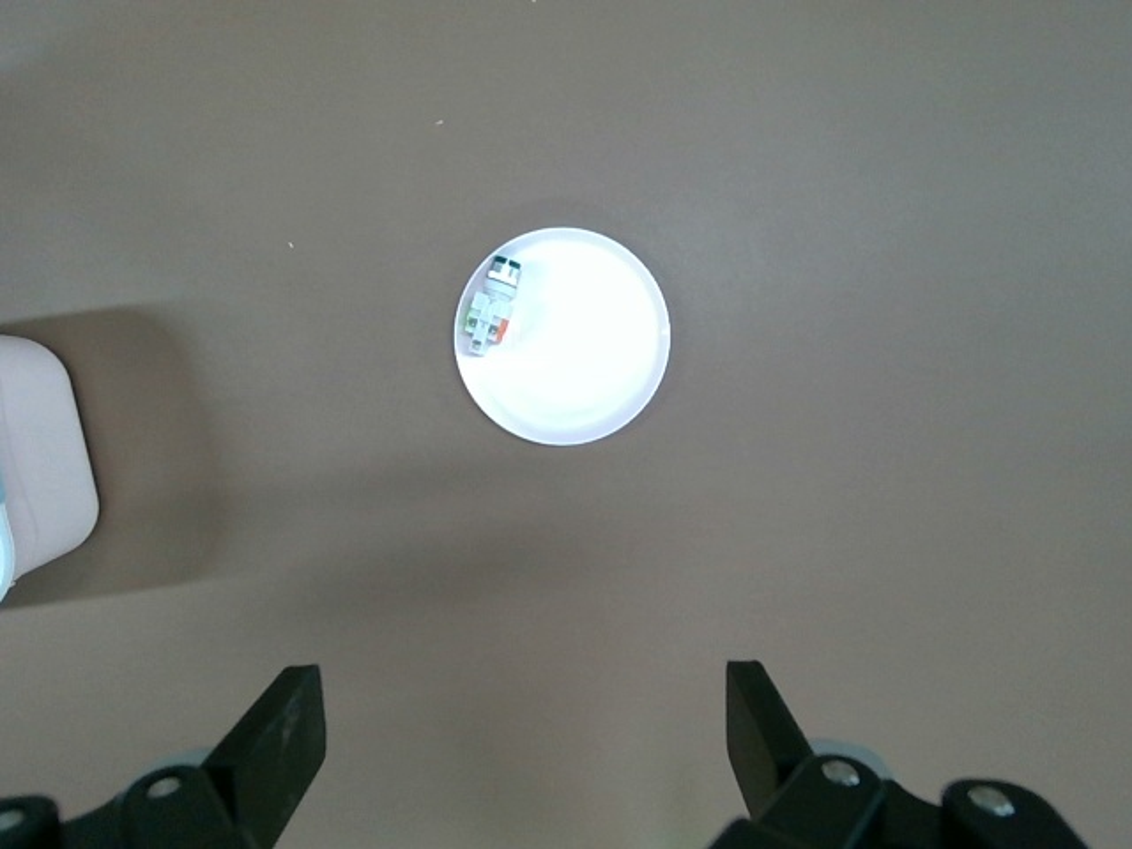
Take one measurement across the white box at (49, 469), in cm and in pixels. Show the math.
Actual size ≈ 17.8 cm
Opposite edges: (49, 352), (49, 561)
Apparent size = 561 - 352 = 209 px
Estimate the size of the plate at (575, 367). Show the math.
Actual size ≈ 18.4 cm
Opposite edges: (562, 229), (562, 444)
Apparent size = 444 - 229 = 215 px
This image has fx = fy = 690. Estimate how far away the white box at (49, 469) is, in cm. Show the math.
Distance from the camera = focal length · actual size / apparent size = 690 · 17.8 / 209 = 58.8 cm
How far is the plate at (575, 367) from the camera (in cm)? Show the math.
Distance from the camera = focal length · actual size / apparent size = 690 · 18.4 / 215 = 59.1 cm
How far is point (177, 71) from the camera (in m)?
0.581
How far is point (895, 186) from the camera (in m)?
0.581
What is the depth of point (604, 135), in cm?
58.1
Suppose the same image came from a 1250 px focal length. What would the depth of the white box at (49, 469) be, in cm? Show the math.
Distance from the camera = focal length · actual size / apparent size = 1250 · 17.8 / 209 = 106.5 cm
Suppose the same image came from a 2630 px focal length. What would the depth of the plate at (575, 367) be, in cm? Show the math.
Distance from the camera = focal length · actual size / apparent size = 2630 · 18.4 / 215 = 225.1 cm
